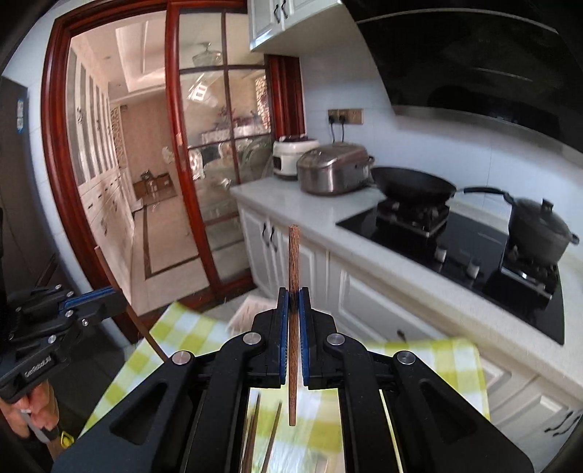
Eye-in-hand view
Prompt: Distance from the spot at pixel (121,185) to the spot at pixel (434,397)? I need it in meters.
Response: ~3.799m

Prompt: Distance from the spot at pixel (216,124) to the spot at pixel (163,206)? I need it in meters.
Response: ~3.338m

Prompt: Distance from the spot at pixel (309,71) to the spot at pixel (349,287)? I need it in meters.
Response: ~1.321m

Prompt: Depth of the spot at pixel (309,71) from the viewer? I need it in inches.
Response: ~45.0in

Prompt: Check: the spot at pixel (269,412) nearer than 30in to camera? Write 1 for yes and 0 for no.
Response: 1

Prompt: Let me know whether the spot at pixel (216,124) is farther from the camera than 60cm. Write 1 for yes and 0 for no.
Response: 1

